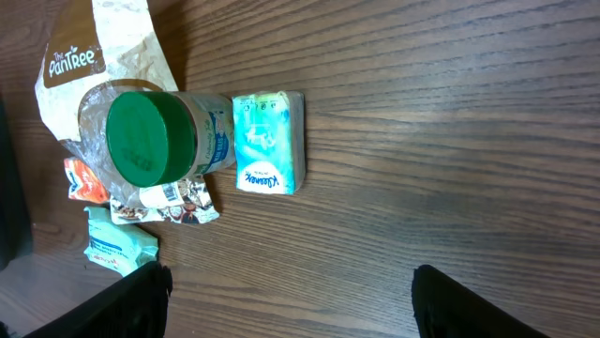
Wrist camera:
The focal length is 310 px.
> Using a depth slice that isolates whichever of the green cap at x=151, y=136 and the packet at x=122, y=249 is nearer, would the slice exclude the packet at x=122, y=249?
Yes.
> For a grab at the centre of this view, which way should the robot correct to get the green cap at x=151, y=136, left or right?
Left.
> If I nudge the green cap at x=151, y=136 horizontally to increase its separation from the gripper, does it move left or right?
Left.
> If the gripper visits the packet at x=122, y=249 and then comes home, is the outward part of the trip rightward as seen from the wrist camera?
No.
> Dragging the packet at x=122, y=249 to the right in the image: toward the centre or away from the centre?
Toward the centre.
